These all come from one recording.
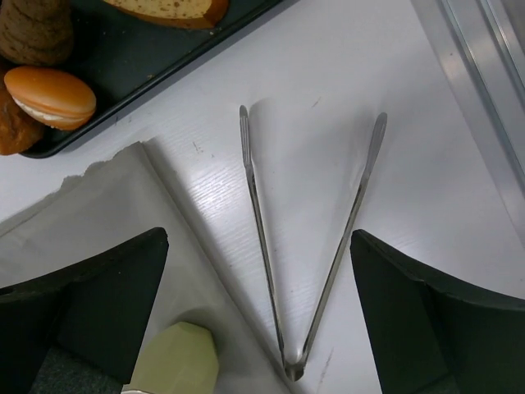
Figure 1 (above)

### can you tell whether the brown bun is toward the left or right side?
left

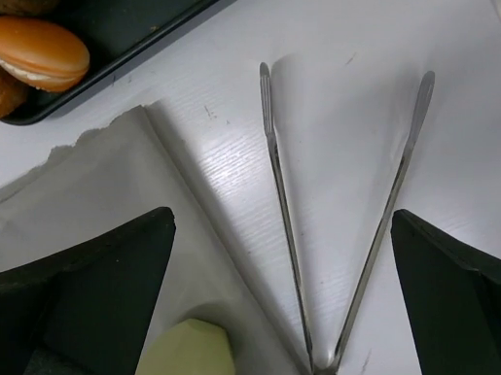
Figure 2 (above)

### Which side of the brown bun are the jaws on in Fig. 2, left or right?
right

